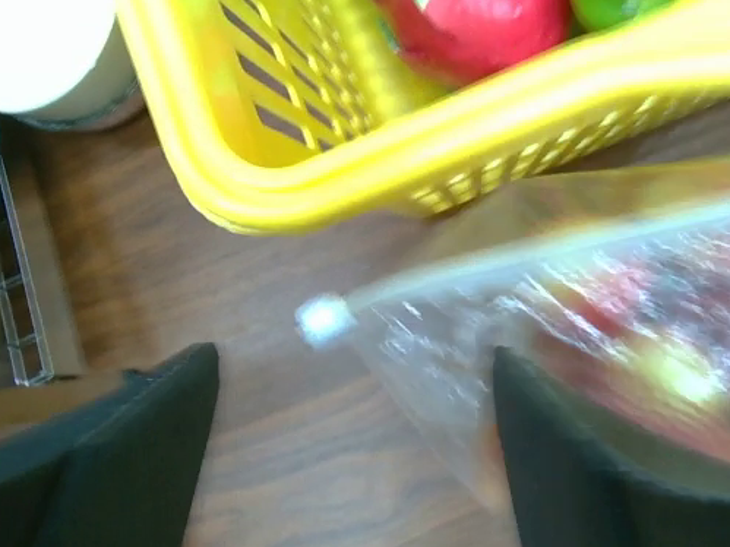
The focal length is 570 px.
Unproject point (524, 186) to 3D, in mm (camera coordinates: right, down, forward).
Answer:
(94, -51, 333)

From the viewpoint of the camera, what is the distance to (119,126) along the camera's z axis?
389 mm

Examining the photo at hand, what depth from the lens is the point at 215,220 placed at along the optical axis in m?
0.116

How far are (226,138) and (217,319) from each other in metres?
0.265

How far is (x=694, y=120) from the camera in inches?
12.54

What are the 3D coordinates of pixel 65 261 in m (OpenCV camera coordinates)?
(-0.203, -0.009, 0.390)

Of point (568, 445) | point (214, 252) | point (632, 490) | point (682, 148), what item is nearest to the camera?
point (632, 490)

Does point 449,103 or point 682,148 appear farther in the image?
point 682,148

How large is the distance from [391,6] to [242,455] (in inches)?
10.75

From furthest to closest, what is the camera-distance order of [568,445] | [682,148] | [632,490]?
[682,148], [568,445], [632,490]

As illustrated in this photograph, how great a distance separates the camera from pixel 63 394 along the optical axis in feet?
1.021

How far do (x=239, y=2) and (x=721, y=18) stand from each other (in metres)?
0.129

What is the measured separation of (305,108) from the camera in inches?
7.57

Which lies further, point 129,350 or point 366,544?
point 129,350

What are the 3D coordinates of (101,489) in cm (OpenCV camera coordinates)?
(-3.9, 3.2, 8.6)

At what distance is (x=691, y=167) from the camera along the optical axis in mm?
316

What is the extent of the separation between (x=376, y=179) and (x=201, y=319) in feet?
0.942

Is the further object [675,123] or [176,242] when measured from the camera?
[176,242]

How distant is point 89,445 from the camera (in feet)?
0.275

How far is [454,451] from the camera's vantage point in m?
0.325

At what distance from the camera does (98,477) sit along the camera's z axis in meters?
0.085

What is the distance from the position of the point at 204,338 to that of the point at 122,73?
164 mm

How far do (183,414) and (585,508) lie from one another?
0.081 m
